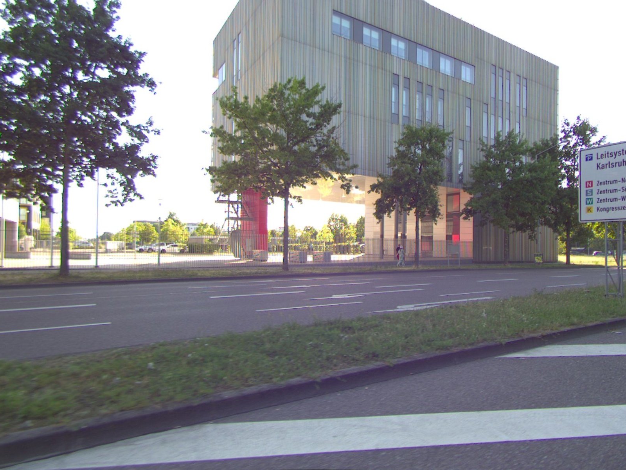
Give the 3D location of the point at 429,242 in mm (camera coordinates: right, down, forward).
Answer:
(11008, 697, 36044)

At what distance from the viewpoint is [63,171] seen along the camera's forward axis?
1569cm

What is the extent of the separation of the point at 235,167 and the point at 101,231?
30.0 ft

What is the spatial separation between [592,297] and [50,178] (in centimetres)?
2182

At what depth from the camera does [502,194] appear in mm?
29496

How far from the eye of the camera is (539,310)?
7355 mm

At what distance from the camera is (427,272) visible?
70.6 ft

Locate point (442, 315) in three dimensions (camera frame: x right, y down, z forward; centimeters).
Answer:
(222, 133, 654)

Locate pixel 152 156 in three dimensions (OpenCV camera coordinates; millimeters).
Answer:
(-7688, -3599, 18642)

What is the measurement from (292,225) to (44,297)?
6124cm

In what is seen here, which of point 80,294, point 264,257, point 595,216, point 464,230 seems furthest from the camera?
point 464,230

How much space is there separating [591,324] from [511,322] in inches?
70.4

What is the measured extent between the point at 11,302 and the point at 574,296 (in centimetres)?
1411

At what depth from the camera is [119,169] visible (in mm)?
15969

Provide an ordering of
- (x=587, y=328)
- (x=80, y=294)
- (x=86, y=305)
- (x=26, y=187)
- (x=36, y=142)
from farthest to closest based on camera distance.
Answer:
(x=26, y=187), (x=36, y=142), (x=80, y=294), (x=86, y=305), (x=587, y=328)

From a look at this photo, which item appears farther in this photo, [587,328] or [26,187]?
[26,187]

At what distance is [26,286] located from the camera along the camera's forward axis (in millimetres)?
13943

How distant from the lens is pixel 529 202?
1272 inches

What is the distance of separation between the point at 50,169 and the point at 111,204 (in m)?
3.12

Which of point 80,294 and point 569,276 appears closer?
point 80,294

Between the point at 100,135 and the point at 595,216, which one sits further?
the point at 100,135

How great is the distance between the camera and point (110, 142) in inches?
721

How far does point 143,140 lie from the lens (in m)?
16.1
